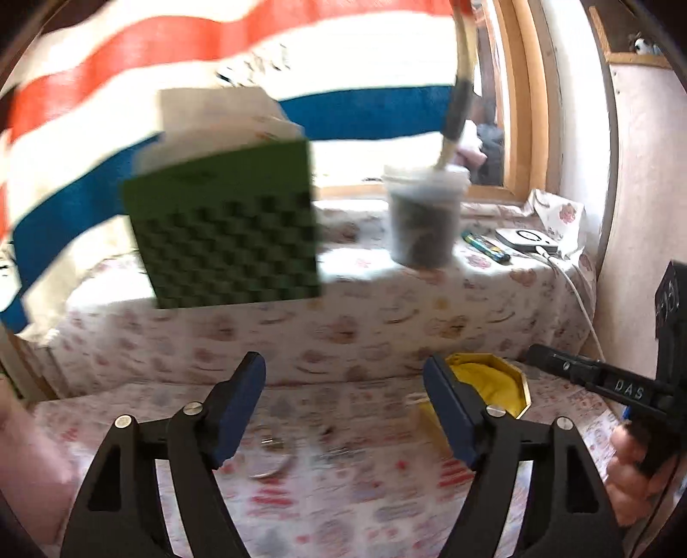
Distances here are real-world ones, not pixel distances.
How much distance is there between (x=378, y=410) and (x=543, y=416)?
21.7 cm

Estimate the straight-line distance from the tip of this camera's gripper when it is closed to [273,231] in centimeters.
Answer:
11.2

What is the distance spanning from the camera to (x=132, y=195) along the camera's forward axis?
159 millimetres

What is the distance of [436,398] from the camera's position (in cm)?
9.4

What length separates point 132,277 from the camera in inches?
11.24

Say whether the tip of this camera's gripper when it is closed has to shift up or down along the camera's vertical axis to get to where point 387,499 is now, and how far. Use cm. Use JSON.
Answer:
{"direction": "down", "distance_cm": 15.7}

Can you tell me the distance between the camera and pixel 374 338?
28.3 cm

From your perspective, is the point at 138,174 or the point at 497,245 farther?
the point at 497,245

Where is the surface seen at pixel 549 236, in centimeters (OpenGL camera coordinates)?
(33.4, 8.1, -32.3)

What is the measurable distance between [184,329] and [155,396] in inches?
5.29

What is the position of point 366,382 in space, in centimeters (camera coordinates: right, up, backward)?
(3.1, -11.9, -31.1)

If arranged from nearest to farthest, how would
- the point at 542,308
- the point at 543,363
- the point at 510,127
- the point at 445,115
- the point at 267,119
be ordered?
1. the point at 543,363
2. the point at 267,119
3. the point at 445,115
4. the point at 542,308
5. the point at 510,127

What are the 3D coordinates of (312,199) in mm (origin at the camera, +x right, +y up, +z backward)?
(-21, 63, -184)

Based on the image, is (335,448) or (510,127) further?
(510,127)

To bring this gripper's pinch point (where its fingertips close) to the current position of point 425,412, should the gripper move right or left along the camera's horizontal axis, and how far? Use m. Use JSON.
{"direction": "right", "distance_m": 0.085}

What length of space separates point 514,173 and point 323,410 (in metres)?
0.471

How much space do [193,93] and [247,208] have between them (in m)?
0.143

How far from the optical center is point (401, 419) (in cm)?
26.3

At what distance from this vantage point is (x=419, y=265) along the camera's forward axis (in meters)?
0.266

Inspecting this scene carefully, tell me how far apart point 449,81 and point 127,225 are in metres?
0.320

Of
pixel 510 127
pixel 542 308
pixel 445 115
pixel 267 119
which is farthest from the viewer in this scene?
pixel 510 127

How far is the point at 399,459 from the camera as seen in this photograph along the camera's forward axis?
217 millimetres

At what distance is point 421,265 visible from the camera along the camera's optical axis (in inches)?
10.46

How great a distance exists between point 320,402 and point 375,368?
78 millimetres

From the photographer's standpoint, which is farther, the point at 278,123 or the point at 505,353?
the point at 505,353

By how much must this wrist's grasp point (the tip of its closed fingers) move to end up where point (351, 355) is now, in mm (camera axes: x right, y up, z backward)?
(11, -43, -163)

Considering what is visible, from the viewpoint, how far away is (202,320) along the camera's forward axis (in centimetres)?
25.5
